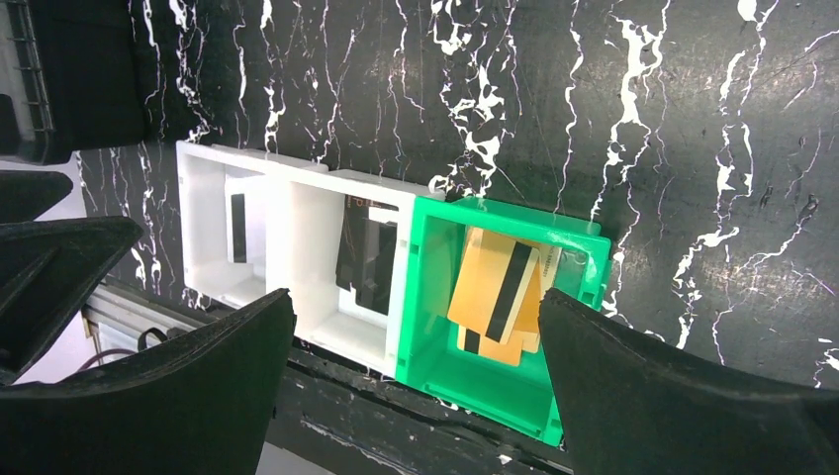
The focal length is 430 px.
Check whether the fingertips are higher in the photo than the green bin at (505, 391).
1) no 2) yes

2

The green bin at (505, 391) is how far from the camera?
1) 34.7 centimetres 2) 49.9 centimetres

1

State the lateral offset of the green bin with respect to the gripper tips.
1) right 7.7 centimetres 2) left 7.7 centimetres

1

